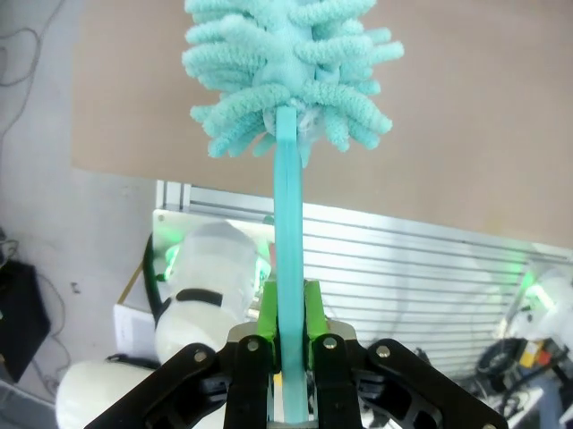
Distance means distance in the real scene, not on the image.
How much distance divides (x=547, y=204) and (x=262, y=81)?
2.014 ft

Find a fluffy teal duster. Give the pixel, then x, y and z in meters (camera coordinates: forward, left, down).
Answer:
(286, 71), at (0.114, -0.003, -0.057)

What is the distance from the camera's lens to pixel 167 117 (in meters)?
0.33

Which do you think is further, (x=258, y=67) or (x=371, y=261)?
(x=371, y=261)

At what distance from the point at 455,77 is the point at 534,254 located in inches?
17.18

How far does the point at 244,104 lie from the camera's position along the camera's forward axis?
0.12 metres

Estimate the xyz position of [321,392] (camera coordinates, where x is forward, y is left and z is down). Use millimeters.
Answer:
(81, -12, 47)

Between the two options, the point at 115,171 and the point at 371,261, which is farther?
the point at 371,261

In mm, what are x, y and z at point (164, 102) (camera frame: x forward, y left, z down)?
(322, 125, -130)

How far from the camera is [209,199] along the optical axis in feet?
1.60

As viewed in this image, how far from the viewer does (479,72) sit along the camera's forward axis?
1.173ft

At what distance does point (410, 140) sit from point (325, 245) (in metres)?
0.21

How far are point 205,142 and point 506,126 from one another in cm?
43.1

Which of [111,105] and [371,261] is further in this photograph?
[371,261]

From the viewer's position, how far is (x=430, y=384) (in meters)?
0.08

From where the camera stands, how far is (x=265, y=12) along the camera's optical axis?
4.15 inches

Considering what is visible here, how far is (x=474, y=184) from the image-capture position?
0.42 metres

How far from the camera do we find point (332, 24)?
116 mm
